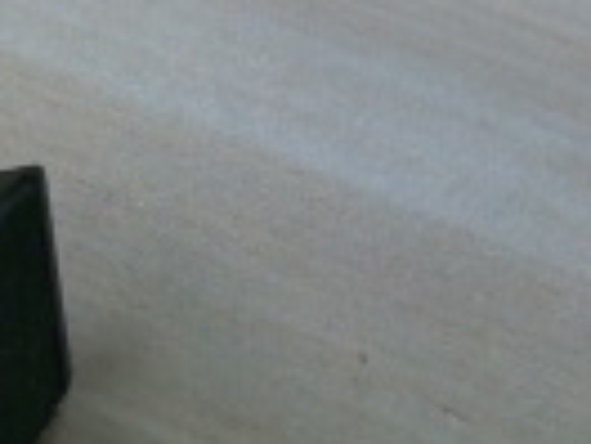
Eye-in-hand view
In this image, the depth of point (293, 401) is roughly 12.8 centimetres.
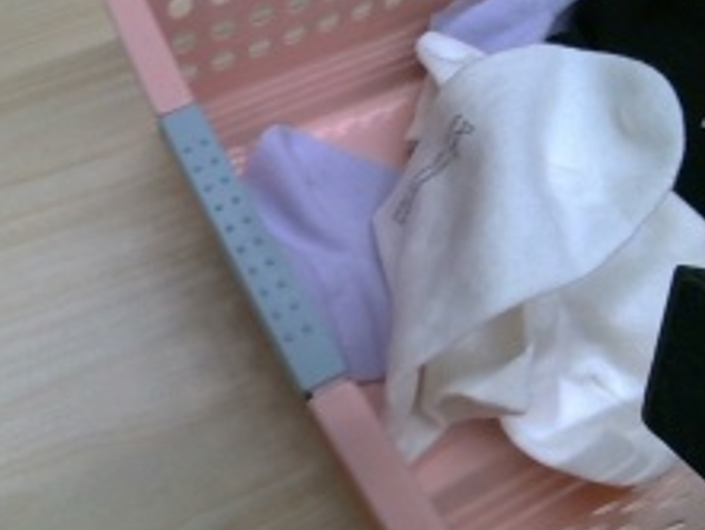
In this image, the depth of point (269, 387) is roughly 23.1 centimetres.
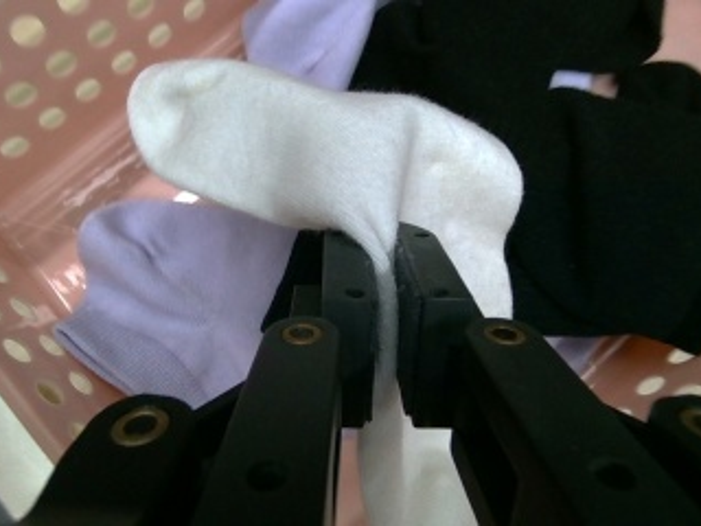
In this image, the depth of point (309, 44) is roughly 16.6 centimetres.
